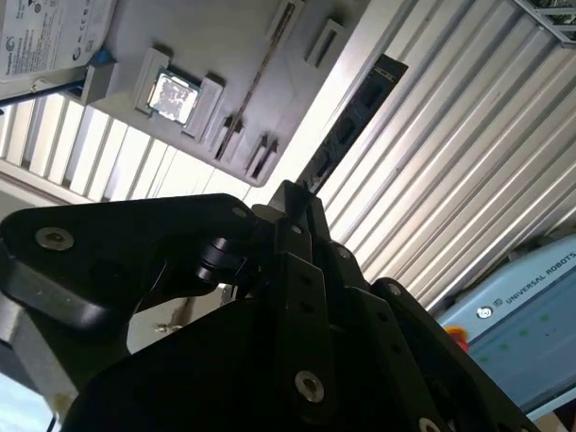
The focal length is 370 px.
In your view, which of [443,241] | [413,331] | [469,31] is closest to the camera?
[413,331]

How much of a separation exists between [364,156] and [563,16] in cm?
17.1

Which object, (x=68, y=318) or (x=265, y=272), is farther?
(x=265, y=272)

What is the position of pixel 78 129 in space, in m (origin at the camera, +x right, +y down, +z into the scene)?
(-0.193, -0.080, 0.340)

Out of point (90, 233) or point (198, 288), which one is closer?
point (90, 233)

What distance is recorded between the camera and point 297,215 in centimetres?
13.4

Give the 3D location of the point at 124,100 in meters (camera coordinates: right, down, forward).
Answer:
(-0.141, -0.100, 0.318)

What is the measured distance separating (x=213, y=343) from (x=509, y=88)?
349 mm

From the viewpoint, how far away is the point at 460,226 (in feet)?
1.271

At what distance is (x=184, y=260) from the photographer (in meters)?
0.100

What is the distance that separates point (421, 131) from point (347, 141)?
0.751ft

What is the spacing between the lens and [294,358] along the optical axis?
66mm

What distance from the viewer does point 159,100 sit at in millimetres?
308

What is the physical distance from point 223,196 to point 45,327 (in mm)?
61

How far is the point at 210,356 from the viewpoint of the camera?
0.227 ft

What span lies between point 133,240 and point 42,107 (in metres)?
0.327

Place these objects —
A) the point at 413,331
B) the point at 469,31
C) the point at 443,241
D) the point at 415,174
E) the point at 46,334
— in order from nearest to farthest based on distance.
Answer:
the point at 46,334
the point at 413,331
the point at 469,31
the point at 415,174
the point at 443,241

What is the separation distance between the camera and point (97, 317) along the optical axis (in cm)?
6.5

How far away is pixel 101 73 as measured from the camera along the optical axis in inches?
11.32

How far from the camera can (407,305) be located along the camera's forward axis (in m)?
0.109

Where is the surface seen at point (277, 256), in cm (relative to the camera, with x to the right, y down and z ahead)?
(-0.3, 1.1, 10.1)

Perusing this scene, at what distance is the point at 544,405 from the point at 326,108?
0.471 meters
